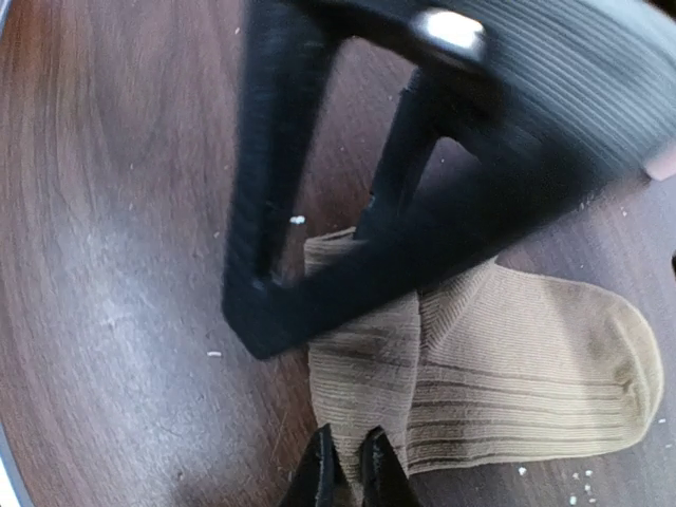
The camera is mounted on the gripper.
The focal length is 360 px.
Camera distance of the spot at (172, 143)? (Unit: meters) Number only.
0.12

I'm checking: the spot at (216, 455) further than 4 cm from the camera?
yes

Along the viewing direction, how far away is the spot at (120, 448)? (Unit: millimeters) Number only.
83

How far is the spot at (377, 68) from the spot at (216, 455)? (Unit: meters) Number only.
0.17

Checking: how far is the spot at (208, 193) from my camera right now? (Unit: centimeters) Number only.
11

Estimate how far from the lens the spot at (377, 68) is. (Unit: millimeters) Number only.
152

